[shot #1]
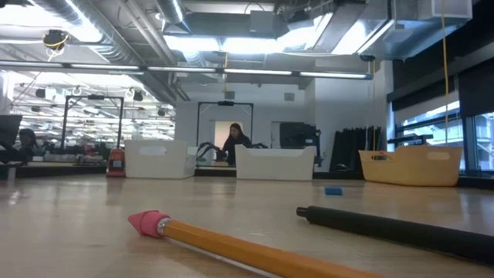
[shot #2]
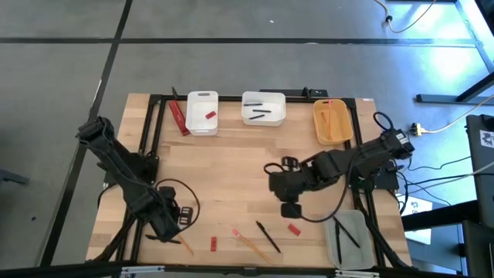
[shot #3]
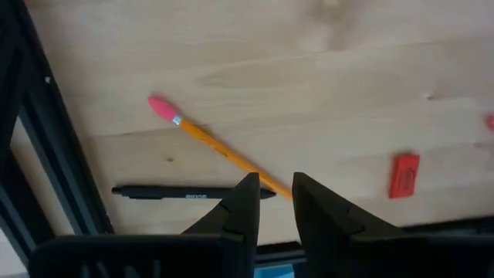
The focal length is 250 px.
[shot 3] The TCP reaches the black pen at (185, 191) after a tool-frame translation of 2.7 inches left, 2.5 inches down and 3.9 inches forward.
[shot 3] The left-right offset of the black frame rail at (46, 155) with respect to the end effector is 6.3 inches left.
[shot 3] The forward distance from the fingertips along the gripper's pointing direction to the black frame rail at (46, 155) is 2.8 inches.
